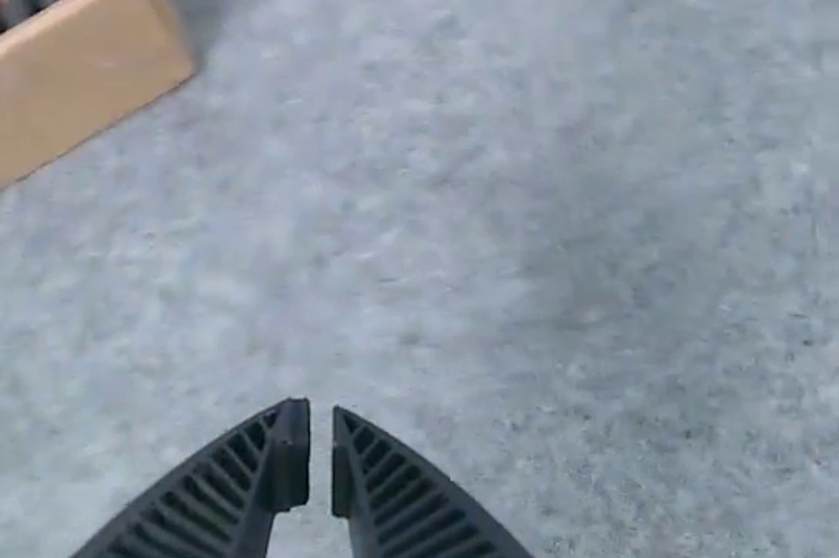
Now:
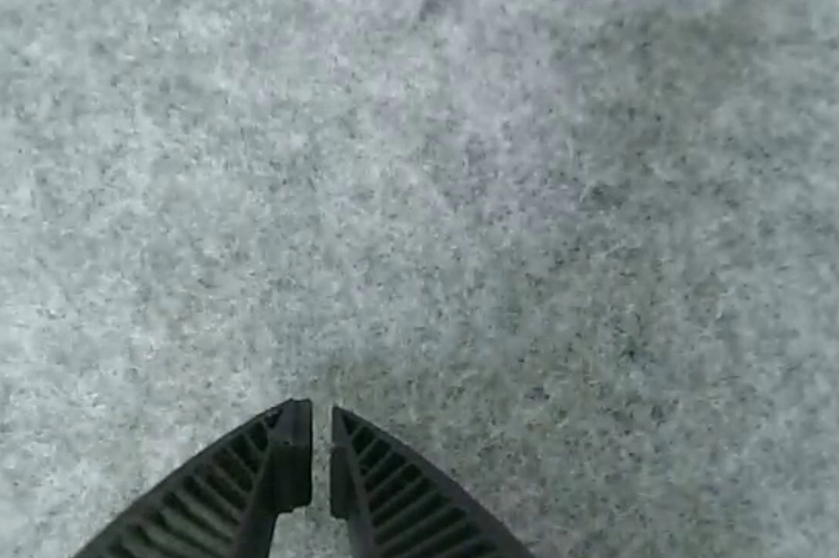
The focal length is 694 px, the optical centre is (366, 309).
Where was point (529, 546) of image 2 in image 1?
out of view
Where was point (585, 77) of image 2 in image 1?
[495, 362]
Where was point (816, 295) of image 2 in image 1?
[649, 458]
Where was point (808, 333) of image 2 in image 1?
[650, 481]
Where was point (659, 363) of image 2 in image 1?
[570, 514]
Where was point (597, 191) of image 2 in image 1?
[515, 424]
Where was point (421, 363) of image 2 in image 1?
hidden
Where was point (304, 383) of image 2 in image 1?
out of view
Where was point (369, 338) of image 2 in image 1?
hidden
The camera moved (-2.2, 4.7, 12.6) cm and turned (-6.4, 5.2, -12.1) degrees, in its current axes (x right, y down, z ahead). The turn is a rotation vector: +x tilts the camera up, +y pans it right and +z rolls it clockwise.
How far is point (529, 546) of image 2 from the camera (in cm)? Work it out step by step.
Same point in image 1: out of view, so can't triangulate
Estimated depth ≈ 13.6 cm
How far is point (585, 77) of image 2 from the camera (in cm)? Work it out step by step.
Same point in image 1: (495, 362)
Lens distortion: small
Corrected for the turn = (495, 362) rotated by (6.4, -5.2, 12.1) degrees = (425, 304)
Parallax in y = 304 - 77 = 227 px
Pixels from centre = 304 - 309 = -5 px
Depth = (focal length · move down - pixels from centre · move ahead) / parallax = (694 · 4.7 - (-5) · 12.6) / 227 = (3261.8 - (-63)) / 227 = 3324.8 / 227 = 14.6 cm
